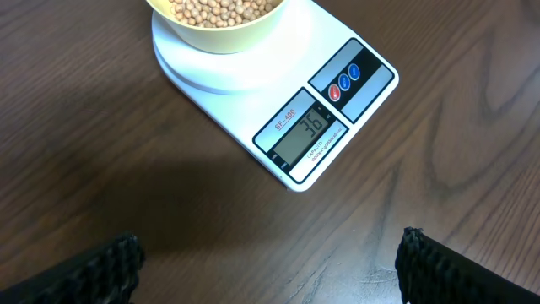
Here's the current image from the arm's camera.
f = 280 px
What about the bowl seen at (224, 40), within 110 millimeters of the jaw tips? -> no
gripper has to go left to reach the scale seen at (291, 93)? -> no
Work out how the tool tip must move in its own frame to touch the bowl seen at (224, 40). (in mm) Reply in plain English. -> Shift 36 millimeters left, 57 millimeters up and 155 millimeters forward.
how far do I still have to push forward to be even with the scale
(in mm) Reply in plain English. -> Looks like 166 millimeters.
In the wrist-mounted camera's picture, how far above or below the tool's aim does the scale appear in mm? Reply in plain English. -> Around 13 millimeters up, I think.
